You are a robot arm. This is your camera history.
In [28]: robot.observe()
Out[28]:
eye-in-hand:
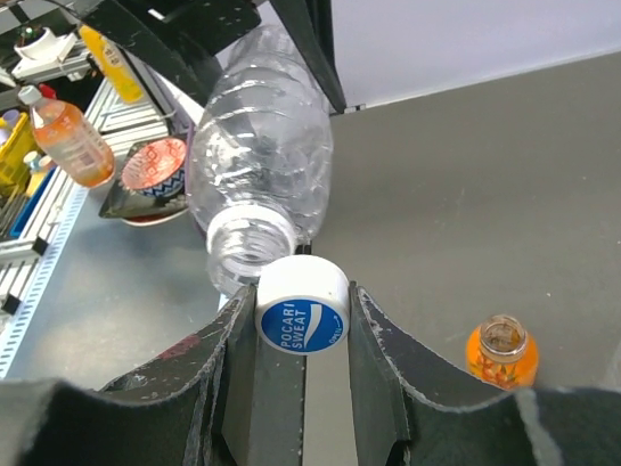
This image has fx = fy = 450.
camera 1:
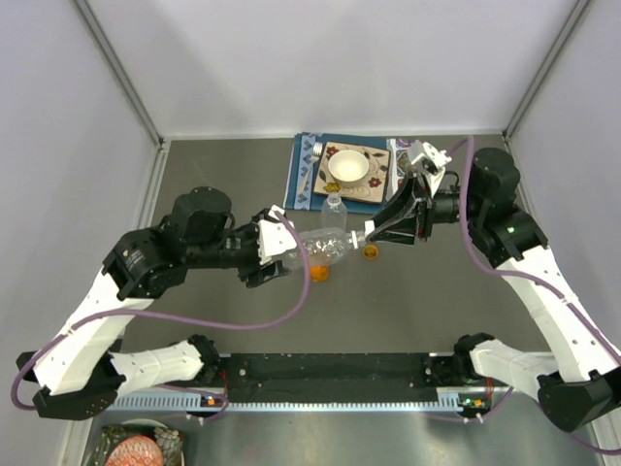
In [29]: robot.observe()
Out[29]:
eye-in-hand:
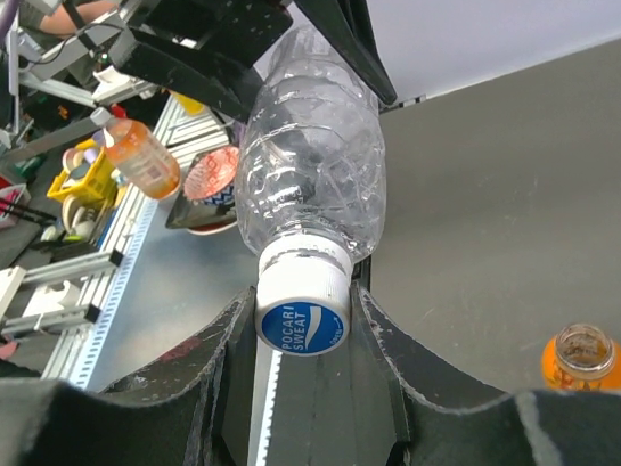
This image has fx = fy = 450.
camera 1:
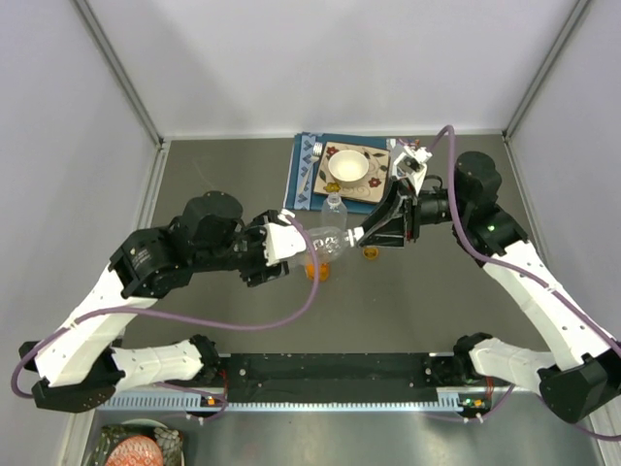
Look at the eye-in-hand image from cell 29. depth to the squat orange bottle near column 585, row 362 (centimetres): 31.9
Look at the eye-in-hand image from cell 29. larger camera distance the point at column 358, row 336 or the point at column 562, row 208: point at column 562, row 208
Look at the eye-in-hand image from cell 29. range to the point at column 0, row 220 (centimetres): 309.2
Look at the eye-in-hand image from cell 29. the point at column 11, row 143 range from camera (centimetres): 62.5
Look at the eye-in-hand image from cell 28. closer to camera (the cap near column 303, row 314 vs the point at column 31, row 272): cap near column 303, row 314
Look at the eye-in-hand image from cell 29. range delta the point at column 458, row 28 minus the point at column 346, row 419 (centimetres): 23.5
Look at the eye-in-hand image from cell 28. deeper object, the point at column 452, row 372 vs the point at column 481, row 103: point at column 481, row 103
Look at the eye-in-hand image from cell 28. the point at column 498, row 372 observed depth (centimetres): 38.5
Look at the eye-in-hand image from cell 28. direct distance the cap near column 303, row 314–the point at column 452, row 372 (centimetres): 5.6
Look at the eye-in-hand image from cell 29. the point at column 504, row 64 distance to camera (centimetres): 75.9
